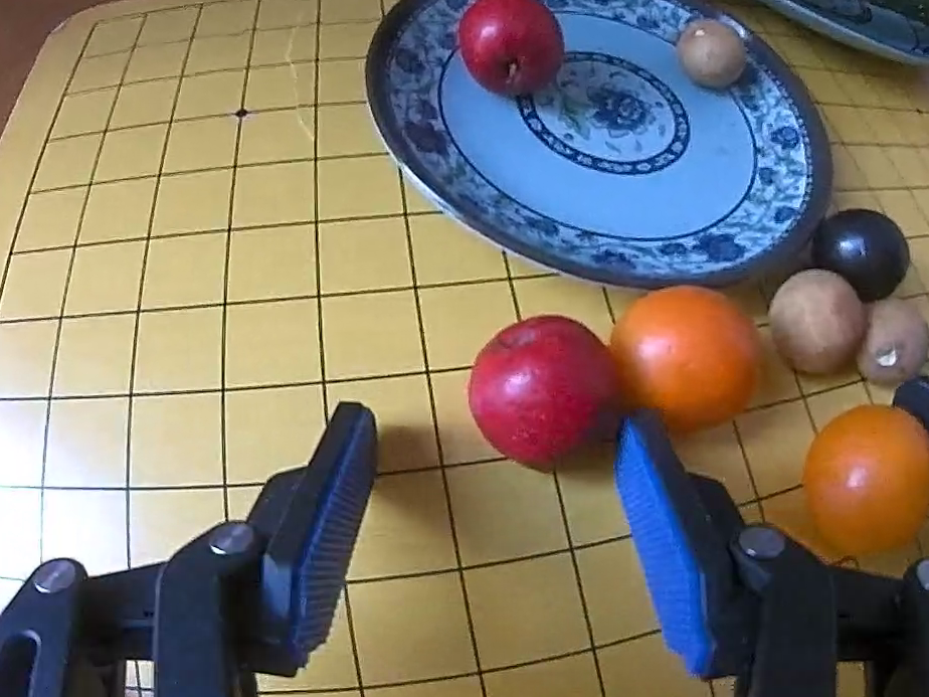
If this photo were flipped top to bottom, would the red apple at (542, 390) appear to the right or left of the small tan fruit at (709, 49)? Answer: left
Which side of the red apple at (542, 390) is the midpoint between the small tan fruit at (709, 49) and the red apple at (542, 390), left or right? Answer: right
